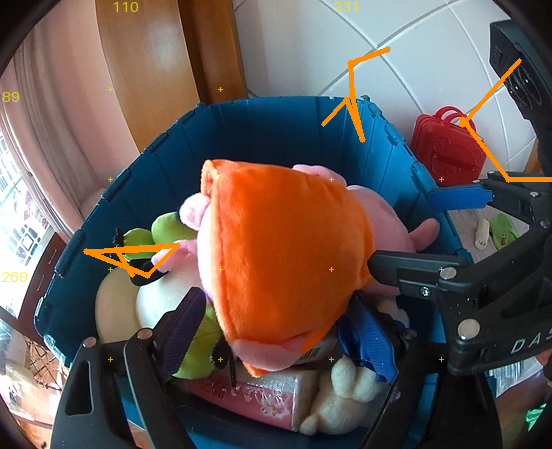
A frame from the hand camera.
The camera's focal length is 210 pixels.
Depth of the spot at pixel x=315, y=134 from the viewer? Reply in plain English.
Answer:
Around 45.7 cm.
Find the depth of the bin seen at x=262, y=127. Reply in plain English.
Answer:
The bin seen at x=262, y=127 sits about 46.4 cm away.
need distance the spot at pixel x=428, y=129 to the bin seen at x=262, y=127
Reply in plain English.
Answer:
About 50.7 cm apart.
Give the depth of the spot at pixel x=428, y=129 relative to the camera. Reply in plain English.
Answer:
The depth is 47.0 cm.
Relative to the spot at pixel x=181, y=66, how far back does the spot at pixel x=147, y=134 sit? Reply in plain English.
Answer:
16.2 cm more distance.
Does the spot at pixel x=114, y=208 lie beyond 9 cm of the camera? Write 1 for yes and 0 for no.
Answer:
1
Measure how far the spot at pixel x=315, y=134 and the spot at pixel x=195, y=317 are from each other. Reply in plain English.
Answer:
My estimate is 47.1 cm.
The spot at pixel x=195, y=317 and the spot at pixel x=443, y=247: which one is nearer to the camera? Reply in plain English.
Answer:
It's the spot at pixel x=195, y=317.
